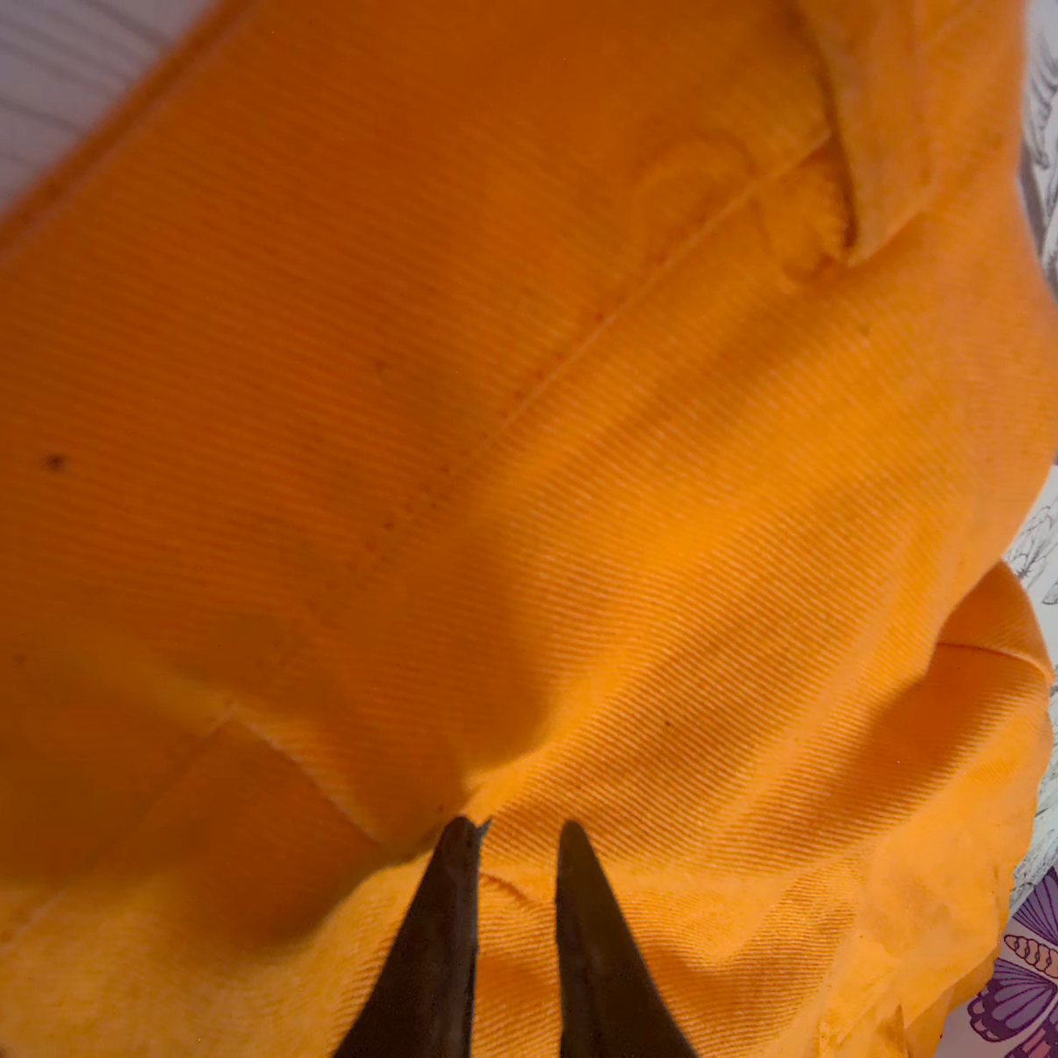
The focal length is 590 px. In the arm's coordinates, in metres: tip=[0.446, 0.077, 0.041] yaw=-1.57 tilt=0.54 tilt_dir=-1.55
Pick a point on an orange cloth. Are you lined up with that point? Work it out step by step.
Orange cloth: pixel (435, 459)
Spot straight below the gripper: (493, 808)
Gap right in the image ~ -0.007 m
Gap up in the image ~ 0.062 m
Image right, in the arm's axes = (cos(yaw), sin(yaw)) = (cos(-1.57), sin(-1.57)) = (0.001, -1.000)
Image up, in the arm's axes = (-sin(yaw), cos(yaw)) = (1.000, 0.001)
Move = gap right * image right + gap up * image up = -0.007 * (0.001, -1.000) + 0.062 * (1.000, 0.001) = (0.062, 0.007) m
Goal = tip + move = (0.446, 0.077) + (0.062, 0.007) = (0.508, 0.084) m
Distance to move = sqrt(0.062**2 + 0.007**2) = 0.062 m
Lined up (within 0.02 m)? 0.062 >= 0.02, so no
